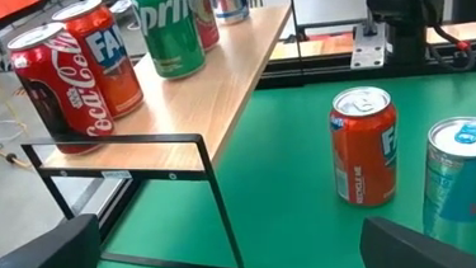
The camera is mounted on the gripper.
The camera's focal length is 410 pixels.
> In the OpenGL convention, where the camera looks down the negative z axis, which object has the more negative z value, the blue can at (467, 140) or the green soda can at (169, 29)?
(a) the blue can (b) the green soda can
b
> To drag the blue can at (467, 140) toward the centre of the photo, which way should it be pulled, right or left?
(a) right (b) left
b
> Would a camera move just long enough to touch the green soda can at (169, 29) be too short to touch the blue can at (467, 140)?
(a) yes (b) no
b
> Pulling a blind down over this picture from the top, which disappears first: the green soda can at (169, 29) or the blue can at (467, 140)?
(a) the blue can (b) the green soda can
b
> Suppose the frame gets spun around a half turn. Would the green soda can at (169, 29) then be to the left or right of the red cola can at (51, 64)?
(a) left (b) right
a
